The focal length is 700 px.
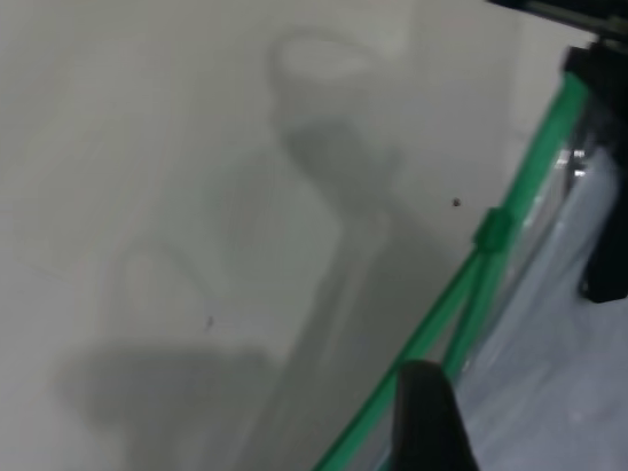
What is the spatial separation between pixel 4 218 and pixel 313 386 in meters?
0.162

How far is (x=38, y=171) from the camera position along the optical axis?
32.4cm

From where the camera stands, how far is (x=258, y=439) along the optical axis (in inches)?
12.61

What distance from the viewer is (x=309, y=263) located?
0.343 metres

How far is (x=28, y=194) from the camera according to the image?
0.323 meters

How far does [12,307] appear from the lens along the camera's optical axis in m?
0.315

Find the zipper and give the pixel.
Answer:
[525,185]

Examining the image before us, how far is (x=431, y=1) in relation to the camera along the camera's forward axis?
0.370 m

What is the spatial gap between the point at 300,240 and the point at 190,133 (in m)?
0.074

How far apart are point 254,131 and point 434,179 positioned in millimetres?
94

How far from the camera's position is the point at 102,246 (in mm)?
327

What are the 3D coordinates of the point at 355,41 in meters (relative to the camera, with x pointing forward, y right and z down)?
(0.362, 0.021, -0.099)

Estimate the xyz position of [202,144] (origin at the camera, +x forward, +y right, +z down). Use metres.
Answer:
(0.340, -0.054, -0.044)

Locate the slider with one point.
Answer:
(492,230)

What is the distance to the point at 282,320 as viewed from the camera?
336 mm

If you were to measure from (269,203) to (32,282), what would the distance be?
0.115m
